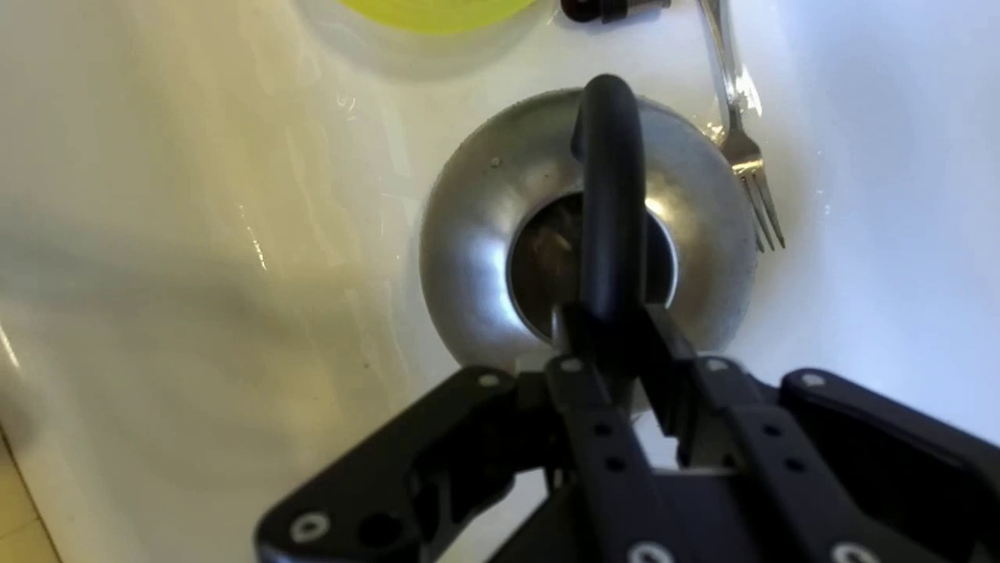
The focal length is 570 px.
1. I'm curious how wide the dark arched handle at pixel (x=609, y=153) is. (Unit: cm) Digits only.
1.6
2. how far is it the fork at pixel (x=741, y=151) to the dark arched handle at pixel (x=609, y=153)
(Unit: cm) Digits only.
23.7
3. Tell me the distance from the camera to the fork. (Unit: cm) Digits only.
35.6
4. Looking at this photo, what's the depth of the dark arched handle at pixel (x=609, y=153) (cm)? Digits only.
15.6
